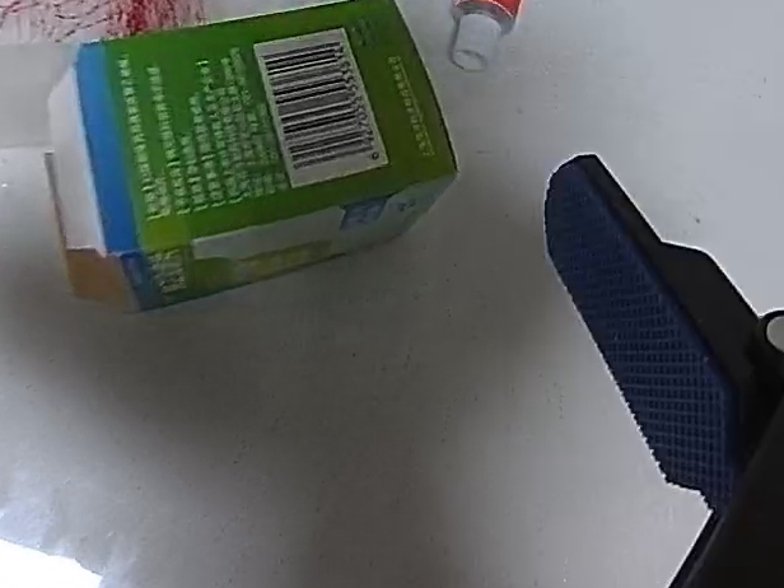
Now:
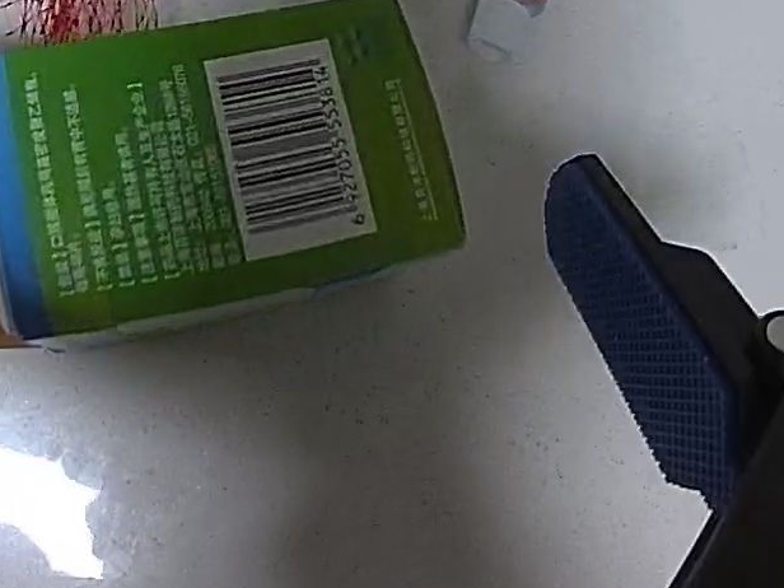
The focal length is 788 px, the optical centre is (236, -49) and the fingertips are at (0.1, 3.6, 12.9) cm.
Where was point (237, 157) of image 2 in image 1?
[281, 112]
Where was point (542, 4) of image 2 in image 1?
[512, 22]
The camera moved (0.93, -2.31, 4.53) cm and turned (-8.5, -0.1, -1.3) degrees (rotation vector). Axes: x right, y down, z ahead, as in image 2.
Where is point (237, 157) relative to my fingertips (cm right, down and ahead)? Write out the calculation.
Match in image 1: (281, 112)
Lens distortion: small
Without the rotation = (281, 112) rotated by (8.5, 0.1, 1.3) degrees = (279, -6)
Parallax in y = -6 − 157 = -163 px
Pixels from centre = -6 − (-49) = 43 px
Depth = (focal length × move down − pixels from centre × move ahead) ÷ parallax = (788 × (-2.31) − 43 × 4.53) ÷ (-163) = (-1820.28 − 194.79) ÷ (-163) = -2015.07 ÷ (-163) = 12.4 cm
Right of the camera = (x − centre x) × depth ÷ focal length = (237 − 236) × 12.4 ÷ 788 = 0.0 cm
Down from the camera = (y − centre y) × depth ÷ focal length = (157 − (-49)) × 12.4 ÷ 788 = 3.2 cm
From the fingertips = (right, down, depth) − fingertips = (0.0, 3.2, 12.4) − (0.1, 3.6, 12.9) = (-0.1, -0.4, -0.5) cm
Is that point where the fingertips would close? yes
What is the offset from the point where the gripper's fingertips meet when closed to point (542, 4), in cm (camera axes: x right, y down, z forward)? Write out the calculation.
Match in image 1: (512, 22)
Lens distortion: large, but it has little effect on this depth
Without the rotation = (512, 22) rotated by (8.5, 0.1, 1.3) degrees = (512, -89)
Parallax in y = -89 − 4 = -93 px
Pixels from centre = -89 − (-49) = -40 px
Depth = (focal length × move down − pixels from centre × move ahead) ÷ parallax = (788 × (-2.31) − (-40) × 4.53) ÷ (-93) = (-1820.28 − (-181.2)) ÷ (-93) = -1639.08 ÷ (-93) = 17.6 cm
Right of the camera ≈ 7.2 cm
Down from the camera ≈ 1.2 cm
From the fingertips = (right, down, depth) − fingertips = (7.2, 1.2, 17.6) − (0.1, 3.6, 12.9) = (7.1, -2.4, 4.7) cm
Is that point where the fingertips would close? no
